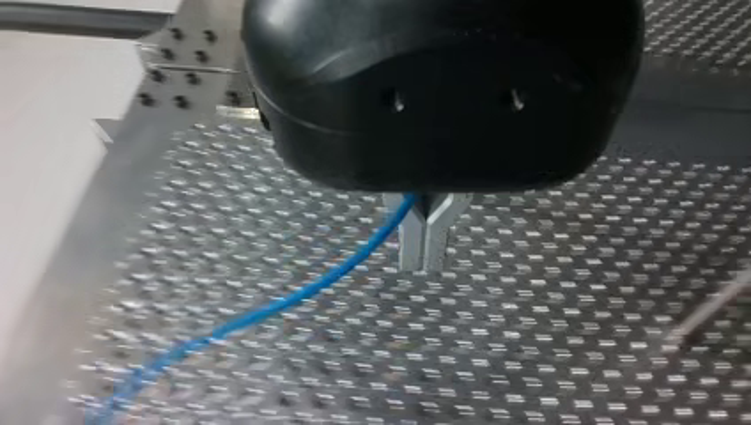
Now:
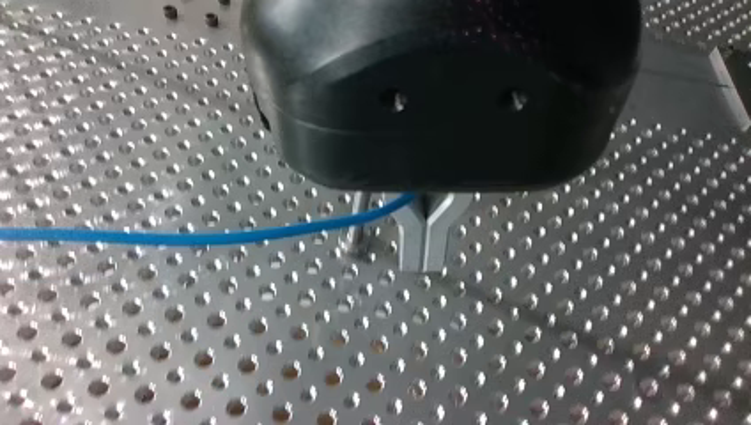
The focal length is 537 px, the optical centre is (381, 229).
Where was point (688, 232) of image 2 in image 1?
out of view
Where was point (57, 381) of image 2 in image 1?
out of view
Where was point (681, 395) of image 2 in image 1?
out of view
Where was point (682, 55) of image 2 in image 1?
out of view
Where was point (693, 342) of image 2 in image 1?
out of view
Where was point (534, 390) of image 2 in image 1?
out of view
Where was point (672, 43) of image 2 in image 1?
out of view
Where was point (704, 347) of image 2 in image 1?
out of view
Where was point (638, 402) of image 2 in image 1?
out of view
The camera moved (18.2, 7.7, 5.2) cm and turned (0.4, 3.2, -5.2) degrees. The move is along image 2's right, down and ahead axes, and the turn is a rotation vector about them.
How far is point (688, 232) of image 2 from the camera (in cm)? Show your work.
Same point in image 1: out of view, so can't triangulate
Depth ≈ 33.9 cm
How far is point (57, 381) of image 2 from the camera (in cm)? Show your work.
Same point in image 1: out of view, so can't triangulate
Depth ≈ 23.5 cm
